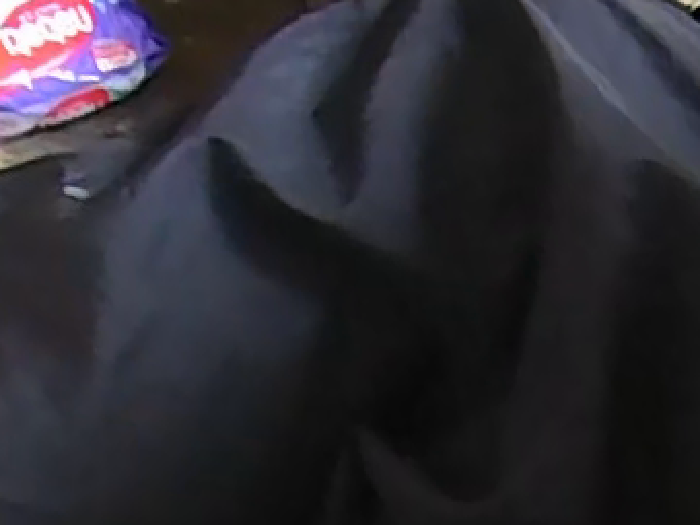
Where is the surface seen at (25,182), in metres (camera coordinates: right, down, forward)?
(-0.104, -0.026, 0.389)

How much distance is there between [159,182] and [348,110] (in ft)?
0.201

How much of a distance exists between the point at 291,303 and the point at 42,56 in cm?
31.1

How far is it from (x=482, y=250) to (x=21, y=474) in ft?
0.473

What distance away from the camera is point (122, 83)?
0.632 m

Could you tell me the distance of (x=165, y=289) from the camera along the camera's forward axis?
0.354 m

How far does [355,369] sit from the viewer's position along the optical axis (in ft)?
1.184

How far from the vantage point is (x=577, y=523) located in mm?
308

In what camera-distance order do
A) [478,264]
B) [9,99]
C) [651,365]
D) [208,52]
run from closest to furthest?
[651,365] < [478,264] < [9,99] < [208,52]

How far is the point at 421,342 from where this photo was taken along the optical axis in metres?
0.354

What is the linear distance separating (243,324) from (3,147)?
0.316 metres

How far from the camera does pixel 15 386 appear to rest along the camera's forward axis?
351 millimetres

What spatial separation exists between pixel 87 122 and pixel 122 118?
0.060 feet

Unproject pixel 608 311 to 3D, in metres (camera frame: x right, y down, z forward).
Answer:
(0.067, 0.013, 0.314)

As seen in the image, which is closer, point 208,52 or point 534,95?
point 534,95

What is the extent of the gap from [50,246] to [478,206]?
0.428 ft

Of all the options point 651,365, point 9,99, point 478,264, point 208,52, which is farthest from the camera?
point 208,52

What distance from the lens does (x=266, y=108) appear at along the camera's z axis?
0.365m

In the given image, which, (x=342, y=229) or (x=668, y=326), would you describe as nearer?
(x=668, y=326)

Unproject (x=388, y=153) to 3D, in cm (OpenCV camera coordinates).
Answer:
(1.1, -3.2, 35.1)

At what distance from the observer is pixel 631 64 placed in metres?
0.348

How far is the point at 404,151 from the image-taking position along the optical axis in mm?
348

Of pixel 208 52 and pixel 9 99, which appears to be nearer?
pixel 9 99
